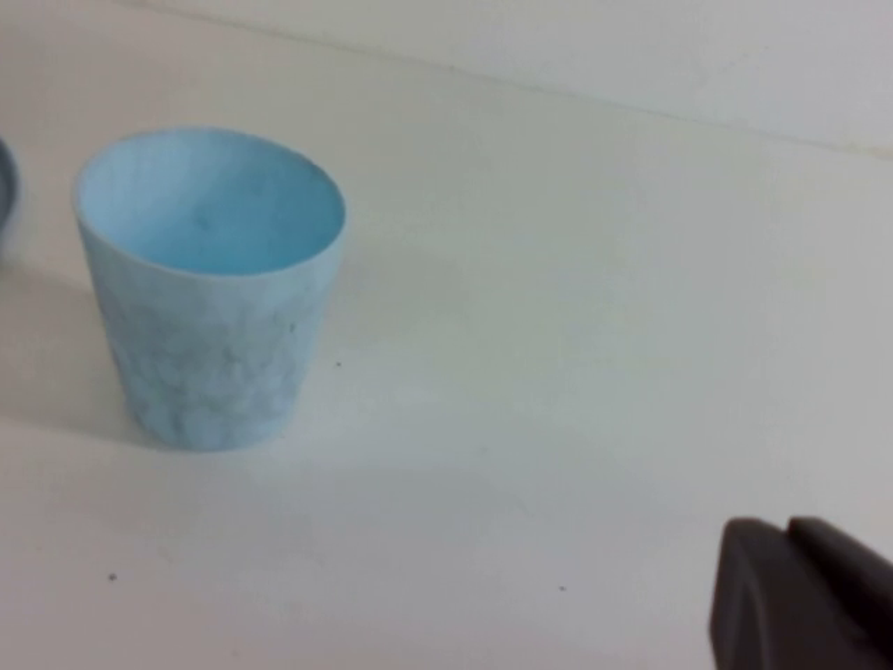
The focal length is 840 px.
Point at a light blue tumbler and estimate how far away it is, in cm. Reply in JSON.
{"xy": [211, 286], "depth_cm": 22.1}
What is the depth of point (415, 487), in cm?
29.1
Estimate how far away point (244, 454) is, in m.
0.287
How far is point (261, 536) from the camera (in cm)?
26.5
